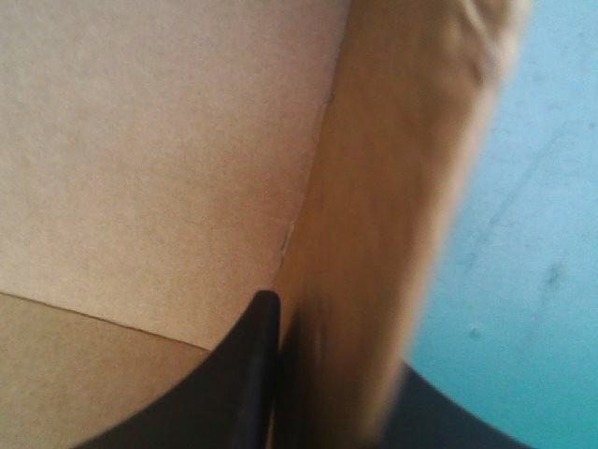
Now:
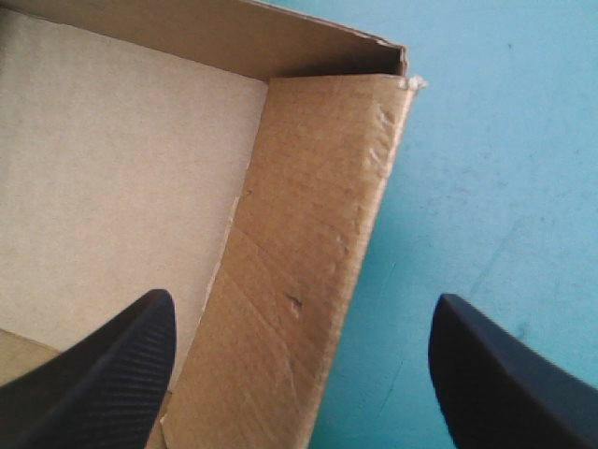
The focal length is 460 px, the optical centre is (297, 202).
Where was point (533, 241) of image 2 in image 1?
[576, 156]
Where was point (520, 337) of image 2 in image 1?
[551, 280]
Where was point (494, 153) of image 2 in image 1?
[531, 33]
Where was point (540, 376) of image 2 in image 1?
on the gripper
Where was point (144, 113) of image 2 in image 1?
out of view
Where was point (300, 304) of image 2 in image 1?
moved
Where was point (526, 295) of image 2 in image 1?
[563, 227]
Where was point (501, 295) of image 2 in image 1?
[529, 228]
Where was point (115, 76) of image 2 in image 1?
out of view
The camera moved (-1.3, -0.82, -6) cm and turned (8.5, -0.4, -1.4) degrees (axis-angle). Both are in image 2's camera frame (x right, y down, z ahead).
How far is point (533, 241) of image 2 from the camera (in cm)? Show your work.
Same point in image 1: (576, 156)
Lens distortion: small
Without the rotation = (576, 156) rotated by (-8.5, 0.4, 1.4) degrees = (580, 231)
Disparity in x = 580 − 533 = 47 px
Pixels from centre = 580 − 297 = 283 px
Depth = (focal length × move right − pixels from centre × move ahead) / disparity = (460 × (-1.3) − 283 × (-6)) / 47 = (-598 − (-1698)) / 47 = 1100 / 47 = 23.4 cm
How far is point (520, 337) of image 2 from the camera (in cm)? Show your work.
Same point in image 1: (551, 280)
Lens distortion: small
Without the rotation = (551, 280) rotated by (-8.5, 0.4, 1.4) degrees = (562, 360)
Disparity in x = 562 − 520 = 42 px
Pixels from centre = 562 − 297 = 265 px
Depth = (focal length × move right − pixels from centre × move ahead) / disparity = (460 × (-1.3) − 265 × (-6)) / 42 = (-598 − (-1590)) / 42 = 992 / 42 = 23.6 cm
